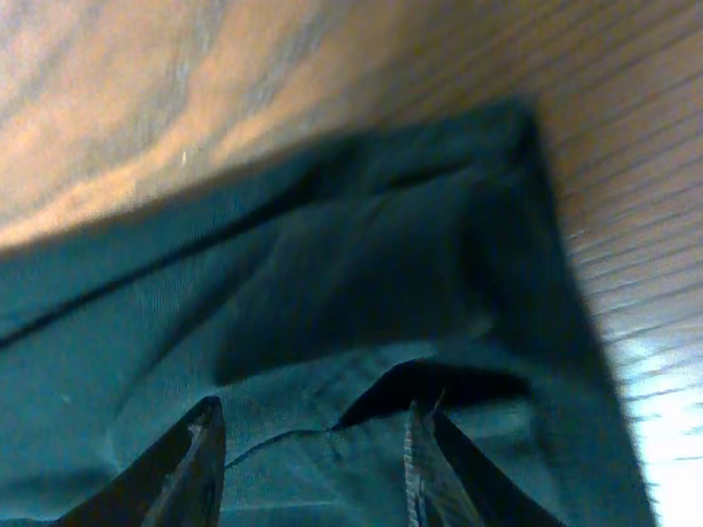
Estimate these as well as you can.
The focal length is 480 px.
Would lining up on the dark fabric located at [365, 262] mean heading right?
yep
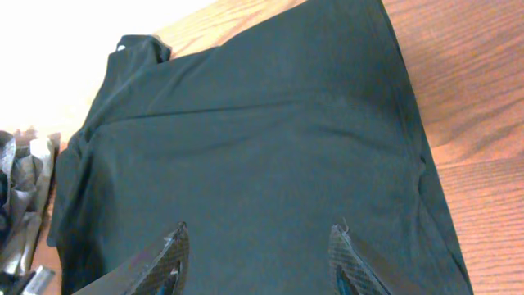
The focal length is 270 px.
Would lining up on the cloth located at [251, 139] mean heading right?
nope
